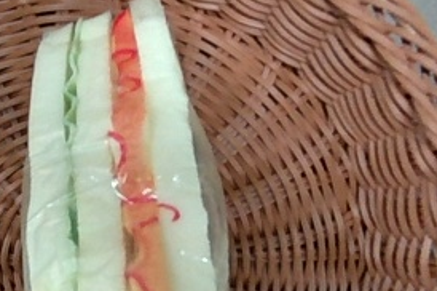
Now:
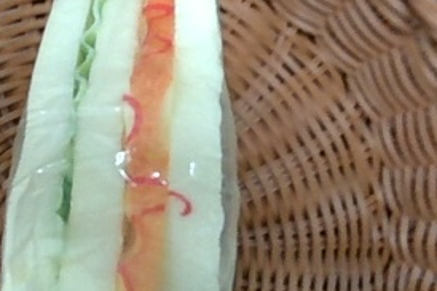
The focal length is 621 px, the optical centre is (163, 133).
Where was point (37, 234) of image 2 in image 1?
[48, 253]
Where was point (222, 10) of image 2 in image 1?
[213, 45]
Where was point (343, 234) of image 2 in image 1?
[322, 247]
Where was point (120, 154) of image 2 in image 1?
[114, 181]
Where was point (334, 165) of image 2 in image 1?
[313, 185]
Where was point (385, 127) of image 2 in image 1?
[360, 151]
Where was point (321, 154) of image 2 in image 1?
[302, 175]
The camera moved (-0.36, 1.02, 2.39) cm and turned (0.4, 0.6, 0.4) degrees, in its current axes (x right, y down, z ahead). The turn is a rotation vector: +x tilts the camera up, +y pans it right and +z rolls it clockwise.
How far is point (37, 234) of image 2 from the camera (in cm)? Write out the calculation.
Same point in image 1: (48, 253)
Lens distortion: small
Corrected for the turn = (48, 253) rotated by (-0.4, -0.6, -0.4) degrees = (42, 259)
Disparity in y = 259 − 234 = 25 px
Pixels from centre = 259 − 133 = 126 px
Depth = (focal length × move down − pixels from centre × move ahead) ÷ disparity = (621 × 1.02 − 126 × 2.39) ÷ 25 = (633.42 − 301.14) ÷ 25 = 332.28 ÷ 25 = 13.3 cm
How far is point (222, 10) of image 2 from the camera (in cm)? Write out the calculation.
Same point in image 1: (213, 45)
Lens distortion: small
Corrected for the turn = (213, 45) rotated by (-0.4, -0.6, -0.4) degrees = (206, 49)
Disparity in y = 49 − 10 = 39 px
Pixels from centre = 49 − 133 = -84 px
Depth = (focal length × move down − pixels from centre × move ahead) ÷ disparity = (621 × 1.02 − (-84) × 2.39) ÷ 39 = (633.42 − (-200.76)) ÷ 39 = 834.18 ÷ 39 = 21.4 cm
